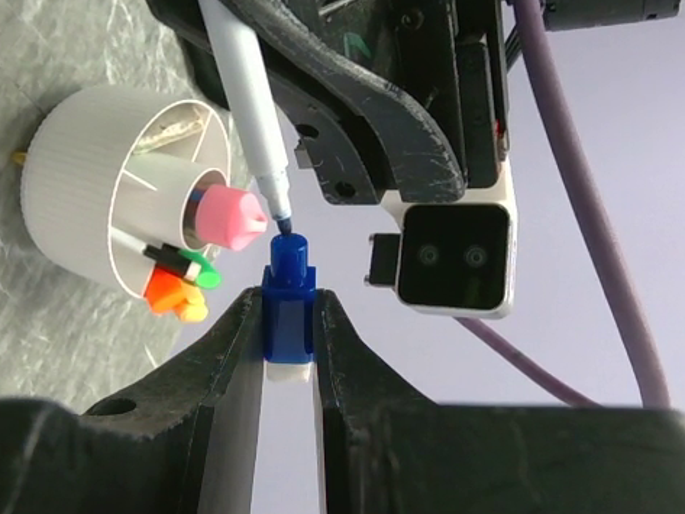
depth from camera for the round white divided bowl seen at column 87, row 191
344 mm
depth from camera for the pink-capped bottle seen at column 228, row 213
380 mm
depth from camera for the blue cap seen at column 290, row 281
135 mm
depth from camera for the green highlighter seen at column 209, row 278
424 mm
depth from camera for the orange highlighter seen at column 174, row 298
401 mm
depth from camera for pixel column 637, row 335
152 mm
